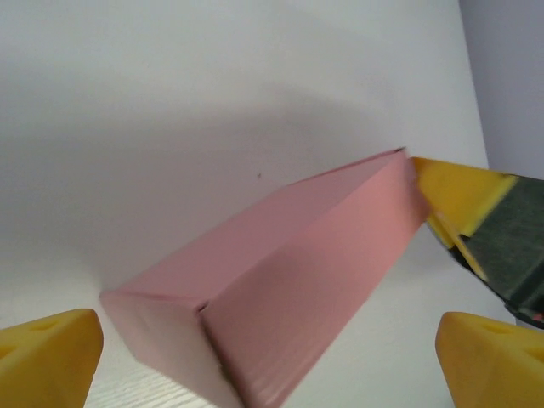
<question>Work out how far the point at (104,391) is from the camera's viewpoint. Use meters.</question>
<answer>0.160 m</answer>
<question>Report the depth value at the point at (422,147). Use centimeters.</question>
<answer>44.1 cm</answer>
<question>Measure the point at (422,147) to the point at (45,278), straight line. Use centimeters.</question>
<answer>43.5 cm</answer>
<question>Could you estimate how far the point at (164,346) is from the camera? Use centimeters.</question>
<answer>11.9 cm</answer>
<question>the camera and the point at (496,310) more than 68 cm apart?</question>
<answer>No</answer>
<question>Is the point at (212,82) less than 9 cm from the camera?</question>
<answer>No</answer>
